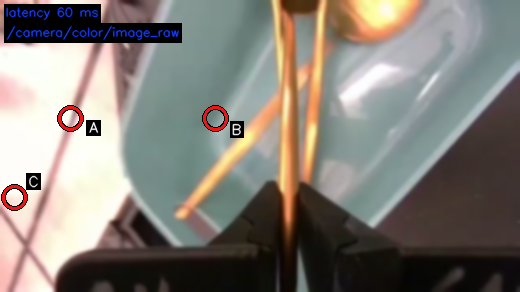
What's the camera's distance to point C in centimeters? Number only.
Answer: 220.8
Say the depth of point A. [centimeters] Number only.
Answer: 175.3
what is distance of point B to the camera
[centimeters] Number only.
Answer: 18.5
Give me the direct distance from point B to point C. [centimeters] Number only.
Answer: 292.5
